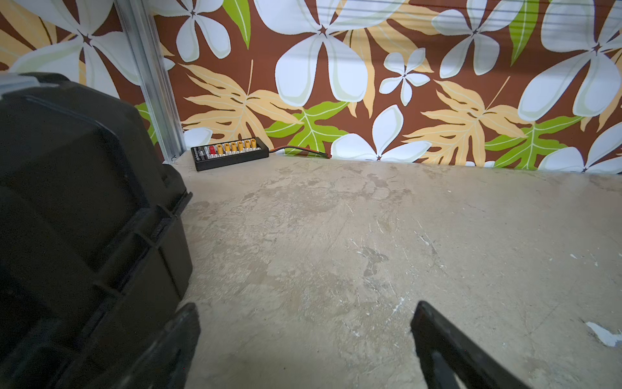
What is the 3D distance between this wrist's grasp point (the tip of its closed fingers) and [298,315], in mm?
132

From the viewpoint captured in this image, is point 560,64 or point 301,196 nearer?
point 301,196

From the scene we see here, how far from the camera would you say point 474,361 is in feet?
0.21

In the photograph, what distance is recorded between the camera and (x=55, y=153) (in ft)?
0.31

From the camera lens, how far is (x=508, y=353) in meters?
0.19

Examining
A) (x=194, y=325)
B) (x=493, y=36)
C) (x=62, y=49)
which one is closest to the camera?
(x=194, y=325)

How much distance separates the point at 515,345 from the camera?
0.653 ft

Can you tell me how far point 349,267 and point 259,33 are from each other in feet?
1.33

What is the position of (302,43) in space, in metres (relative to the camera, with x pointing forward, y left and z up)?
(0.405, 0.011, 0.257)

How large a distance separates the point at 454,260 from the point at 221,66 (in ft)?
1.62

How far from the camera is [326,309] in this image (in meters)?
0.22

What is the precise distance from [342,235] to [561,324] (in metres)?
0.23

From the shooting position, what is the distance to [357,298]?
0.748ft

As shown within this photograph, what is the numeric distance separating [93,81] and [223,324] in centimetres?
37.5

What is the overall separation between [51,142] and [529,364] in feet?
1.17

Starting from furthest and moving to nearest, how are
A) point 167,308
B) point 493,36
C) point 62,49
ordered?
point 493,36
point 62,49
point 167,308

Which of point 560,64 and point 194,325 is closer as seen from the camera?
point 194,325

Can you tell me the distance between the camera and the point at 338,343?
0.19 m

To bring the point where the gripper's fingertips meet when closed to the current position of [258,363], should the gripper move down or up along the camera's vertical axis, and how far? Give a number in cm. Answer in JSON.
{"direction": "down", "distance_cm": 8.2}

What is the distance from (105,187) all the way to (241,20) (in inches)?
15.38

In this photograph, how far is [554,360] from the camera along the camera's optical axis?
0.19 m

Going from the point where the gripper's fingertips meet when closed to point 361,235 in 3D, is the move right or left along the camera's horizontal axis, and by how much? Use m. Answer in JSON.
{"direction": "right", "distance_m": 0.071}

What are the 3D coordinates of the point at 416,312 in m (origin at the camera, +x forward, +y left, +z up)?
(0.094, -0.047, -0.049)

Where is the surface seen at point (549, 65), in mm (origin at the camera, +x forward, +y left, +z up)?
(417, -463, 225)

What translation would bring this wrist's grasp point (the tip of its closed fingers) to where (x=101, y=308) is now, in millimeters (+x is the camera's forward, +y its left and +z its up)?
(14, 104, -5)

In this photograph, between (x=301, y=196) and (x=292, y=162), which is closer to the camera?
(x=301, y=196)

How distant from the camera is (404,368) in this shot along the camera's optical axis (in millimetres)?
181
